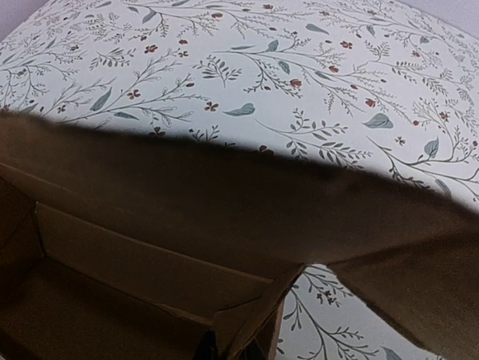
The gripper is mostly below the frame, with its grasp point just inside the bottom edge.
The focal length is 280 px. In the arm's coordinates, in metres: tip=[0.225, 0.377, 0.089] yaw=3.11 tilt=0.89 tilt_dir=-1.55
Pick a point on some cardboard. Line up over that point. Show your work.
Cardboard: pixel (132, 260)
Where the gripper would land: (235, 334)
Gap right in the image ≈ -0.061 m
Gap up in the image ≈ 0.045 m
Image right, in the arm's axes = (cos(yaw), sin(yaw)) = (cos(3.11), sin(3.11)) = (-1.000, 0.032)
Image up, in the arm's axes = (-sin(yaw), cos(yaw)) = (-0.032, -1.000)
Move = gap right × image right + gap up × image up = -0.061 × (-1.000, 0.032) + 0.045 × (-0.032, -1.000) = (0.060, -0.047) m
Goal = tip + move = (0.225, 0.377) + (0.060, -0.047) = (0.285, 0.330) m
Length of the move = √(0.060² + (-0.047)²) = 0.076 m
Already lined up (within 0.02 m)? 0.076 ≥ 0.02, so no
